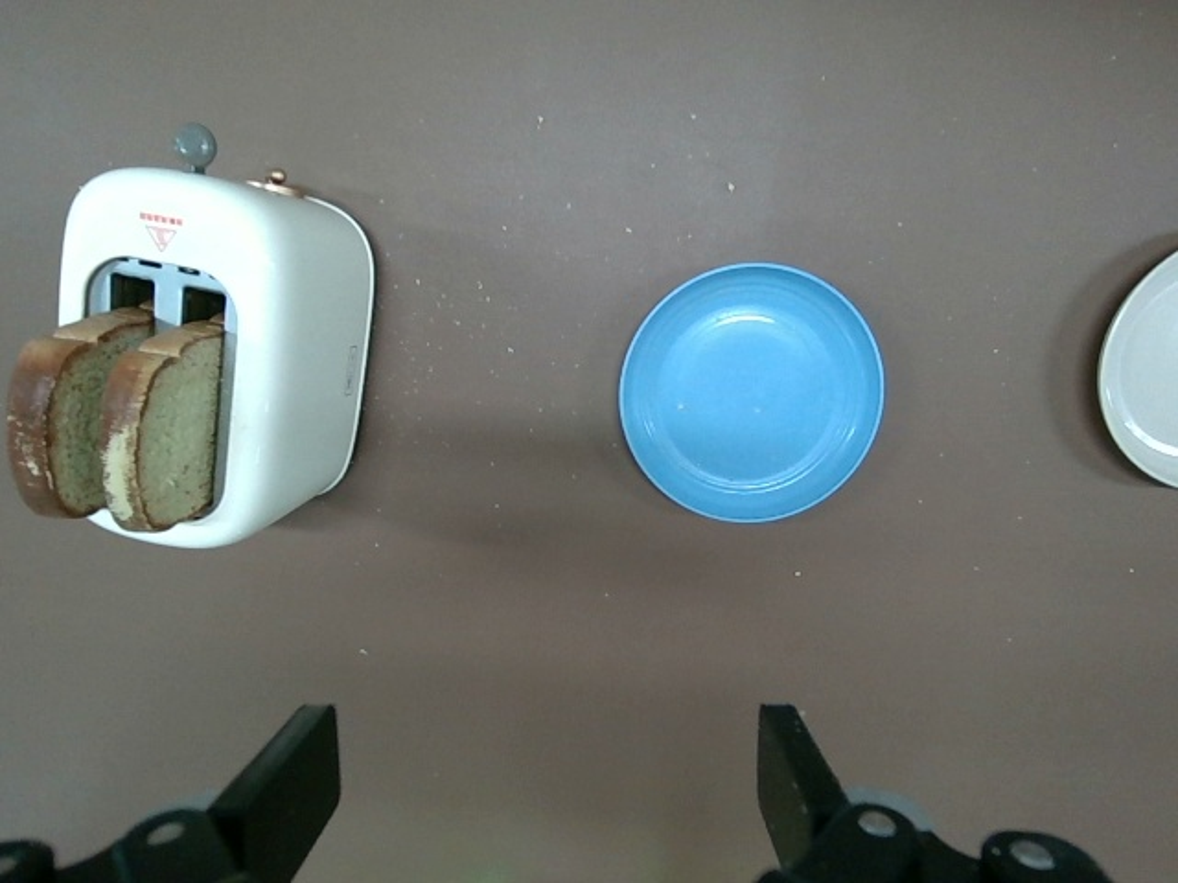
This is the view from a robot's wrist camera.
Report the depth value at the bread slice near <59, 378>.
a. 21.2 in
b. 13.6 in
b. 13.6 in
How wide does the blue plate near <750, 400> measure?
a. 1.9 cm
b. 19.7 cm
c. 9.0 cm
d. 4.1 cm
b. 19.7 cm
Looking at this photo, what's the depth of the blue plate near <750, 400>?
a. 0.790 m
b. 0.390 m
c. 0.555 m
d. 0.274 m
c. 0.555 m
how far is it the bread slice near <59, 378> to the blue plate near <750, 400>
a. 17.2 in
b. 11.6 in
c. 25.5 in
a. 17.2 in
